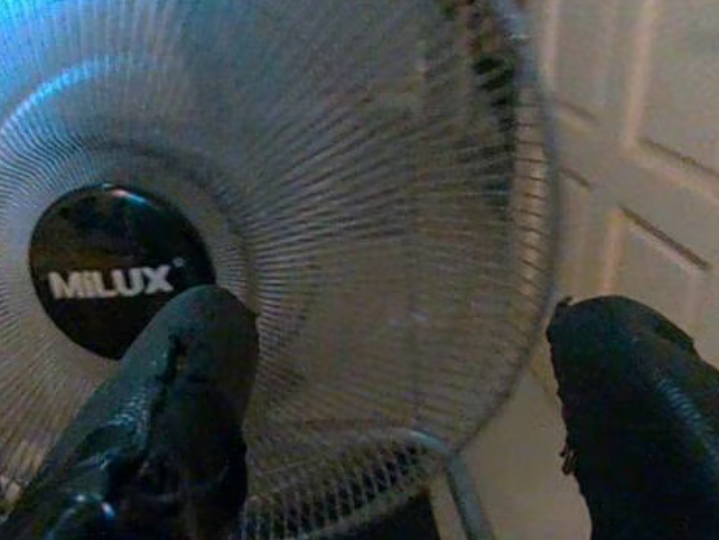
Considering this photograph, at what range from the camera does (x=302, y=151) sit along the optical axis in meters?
0.251

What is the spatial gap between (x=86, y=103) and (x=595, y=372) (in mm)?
217

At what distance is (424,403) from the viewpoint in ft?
1.035

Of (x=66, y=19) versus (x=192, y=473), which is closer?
(x=192, y=473)

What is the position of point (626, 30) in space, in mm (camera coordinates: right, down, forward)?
(357, -321, 838)

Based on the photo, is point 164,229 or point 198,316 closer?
point 198,316

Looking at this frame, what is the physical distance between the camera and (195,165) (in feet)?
0.811

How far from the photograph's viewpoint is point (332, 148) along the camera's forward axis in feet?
0.826

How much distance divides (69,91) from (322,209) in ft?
0.350

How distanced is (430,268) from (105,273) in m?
0.136

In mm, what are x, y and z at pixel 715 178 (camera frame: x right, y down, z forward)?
(410, -106, 724)

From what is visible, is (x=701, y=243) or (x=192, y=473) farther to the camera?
(x=701, y=243)

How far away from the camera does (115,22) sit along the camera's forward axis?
0.230 meters

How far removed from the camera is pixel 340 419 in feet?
1.046

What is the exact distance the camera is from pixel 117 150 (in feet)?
0.795

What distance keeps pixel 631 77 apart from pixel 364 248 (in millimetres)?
720

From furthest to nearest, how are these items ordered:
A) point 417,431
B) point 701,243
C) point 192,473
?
1. point 701,243
2. point 417,431
3. point 192,473

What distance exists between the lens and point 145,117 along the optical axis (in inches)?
9.40

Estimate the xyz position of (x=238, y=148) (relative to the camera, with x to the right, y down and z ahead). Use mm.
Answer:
(-48, -48, 248)

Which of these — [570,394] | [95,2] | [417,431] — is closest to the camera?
[570,394]

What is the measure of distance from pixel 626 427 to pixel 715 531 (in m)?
0.017

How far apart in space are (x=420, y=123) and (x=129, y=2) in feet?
0.386

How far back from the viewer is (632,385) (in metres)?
0.077
